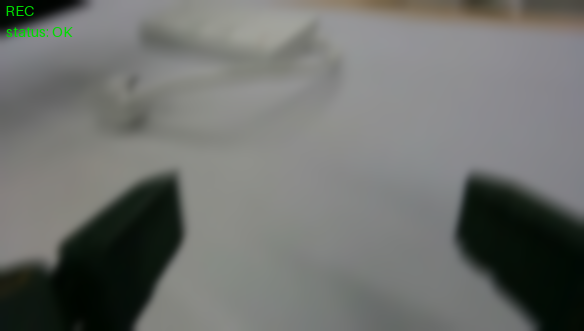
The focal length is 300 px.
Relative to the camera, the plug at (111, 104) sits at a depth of 0.233 m.
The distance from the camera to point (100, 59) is 0.362 m.
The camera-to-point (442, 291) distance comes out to 0.133 m.
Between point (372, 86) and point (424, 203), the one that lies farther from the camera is point (372, 86).
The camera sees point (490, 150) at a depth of 0.190 m.
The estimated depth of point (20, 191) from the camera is 0.210 m.
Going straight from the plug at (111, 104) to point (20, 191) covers 0.086 m.
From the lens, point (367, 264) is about 0.146 m away.
